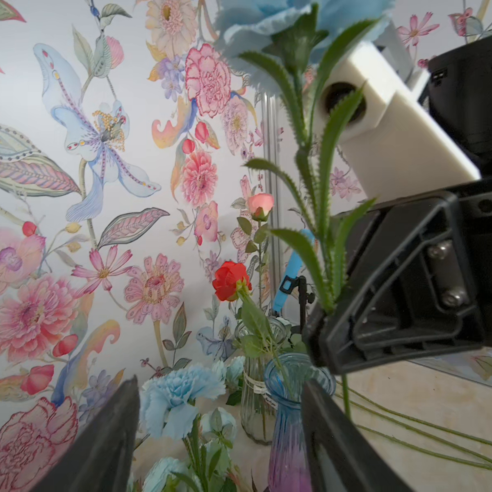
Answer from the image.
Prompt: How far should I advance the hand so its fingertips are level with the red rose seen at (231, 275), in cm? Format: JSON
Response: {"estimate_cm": 36.6}

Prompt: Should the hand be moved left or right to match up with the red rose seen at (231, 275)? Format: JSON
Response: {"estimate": "right"}

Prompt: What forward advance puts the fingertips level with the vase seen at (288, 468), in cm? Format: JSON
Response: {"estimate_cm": 16.1}

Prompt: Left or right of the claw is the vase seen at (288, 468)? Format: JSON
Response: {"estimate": "right"}

